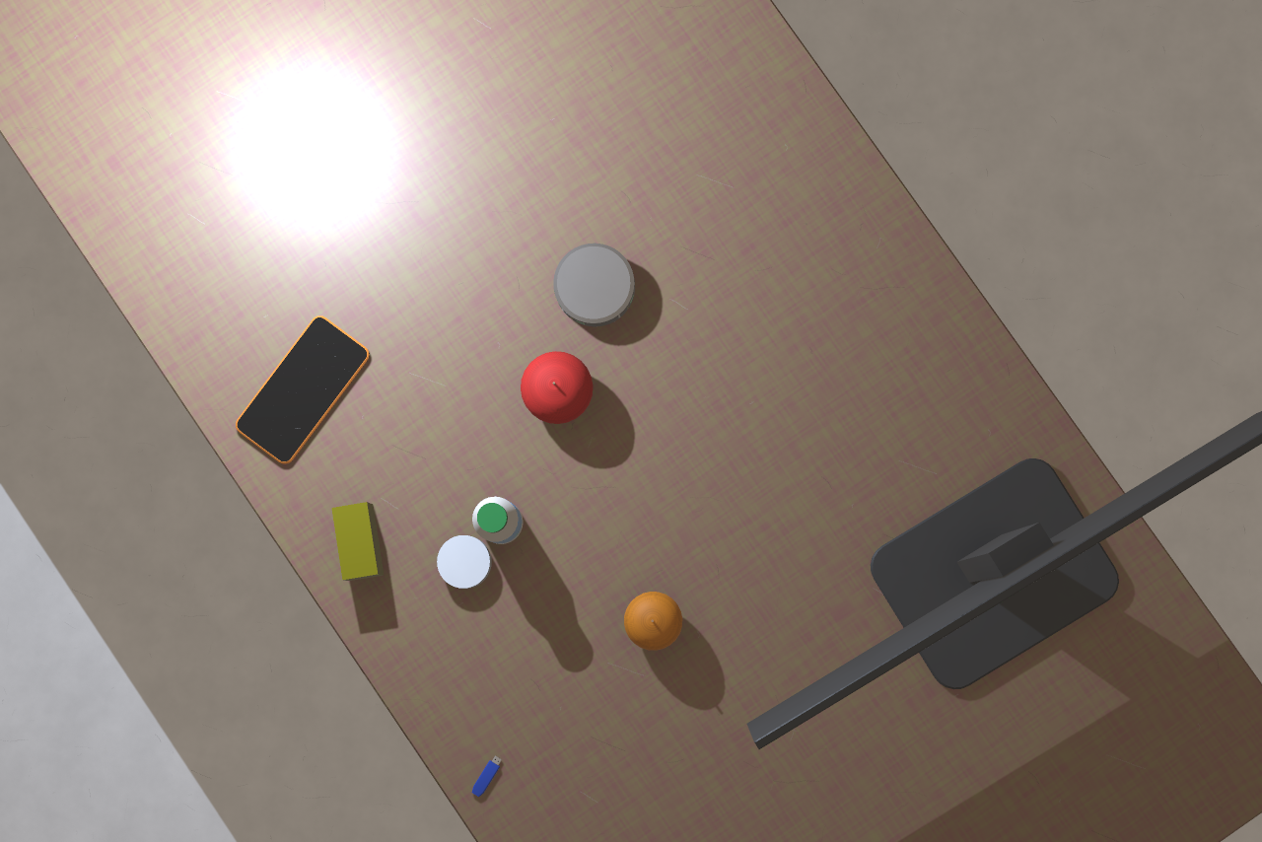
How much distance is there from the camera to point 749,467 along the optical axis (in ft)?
7.81

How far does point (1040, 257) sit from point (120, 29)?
1.28 m

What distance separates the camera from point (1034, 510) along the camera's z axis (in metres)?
2.36

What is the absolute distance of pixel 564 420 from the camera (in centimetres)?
234.7

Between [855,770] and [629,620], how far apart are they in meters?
0.28

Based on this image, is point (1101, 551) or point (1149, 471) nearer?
point (1101, 551)

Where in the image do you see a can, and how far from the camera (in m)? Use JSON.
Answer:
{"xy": [594, 284], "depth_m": 2.369}

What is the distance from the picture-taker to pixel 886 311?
239.1 cm

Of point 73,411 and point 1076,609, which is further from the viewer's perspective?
point 73,411

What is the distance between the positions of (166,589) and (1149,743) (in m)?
1.38

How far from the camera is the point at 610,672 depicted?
7.762 feet

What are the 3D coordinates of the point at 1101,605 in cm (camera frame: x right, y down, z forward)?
(49.0, 19.2, 235.5)

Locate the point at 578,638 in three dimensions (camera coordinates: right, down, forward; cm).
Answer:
(-5.5, 22.8, 237.0)

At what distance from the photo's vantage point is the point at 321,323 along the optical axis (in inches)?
94.57

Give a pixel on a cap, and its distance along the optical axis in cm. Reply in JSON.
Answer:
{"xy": [463, 561], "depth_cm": 236.2}

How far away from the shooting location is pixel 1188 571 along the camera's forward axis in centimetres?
301.9

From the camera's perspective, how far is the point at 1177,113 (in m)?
3.08

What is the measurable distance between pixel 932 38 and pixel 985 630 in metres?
1.06
